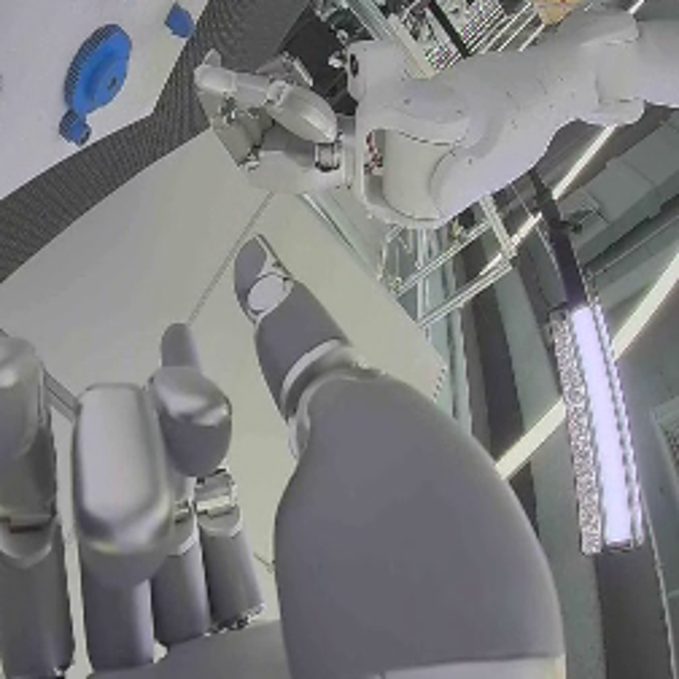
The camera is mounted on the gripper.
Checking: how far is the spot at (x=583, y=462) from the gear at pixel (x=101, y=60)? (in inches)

30.4 inches

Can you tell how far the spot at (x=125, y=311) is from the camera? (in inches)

44.6 inches

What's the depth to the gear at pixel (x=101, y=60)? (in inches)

8.1 inches

